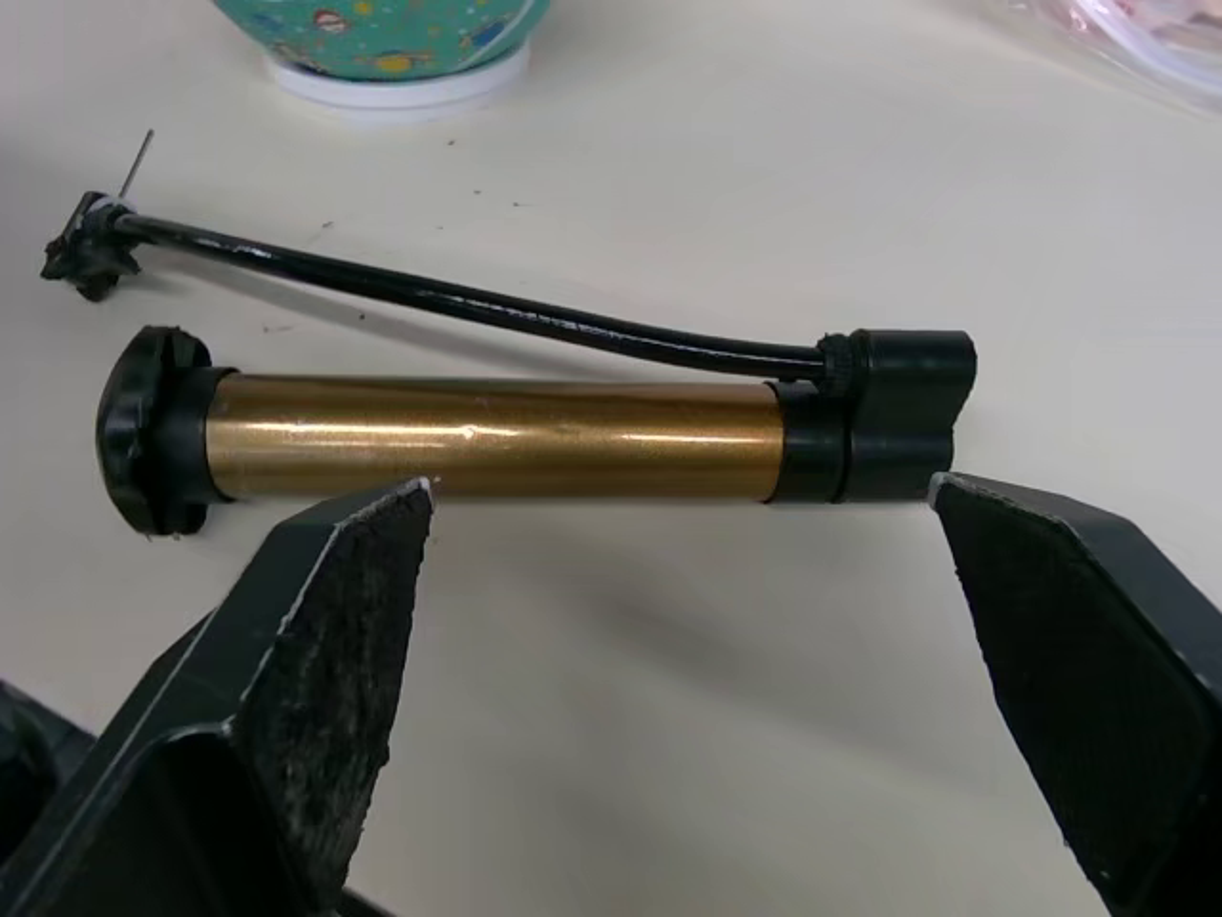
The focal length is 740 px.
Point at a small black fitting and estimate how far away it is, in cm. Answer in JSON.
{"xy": [163, 381], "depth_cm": 15.9}
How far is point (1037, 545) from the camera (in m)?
0.077
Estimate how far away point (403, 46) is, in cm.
27.9
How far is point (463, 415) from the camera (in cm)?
15.7
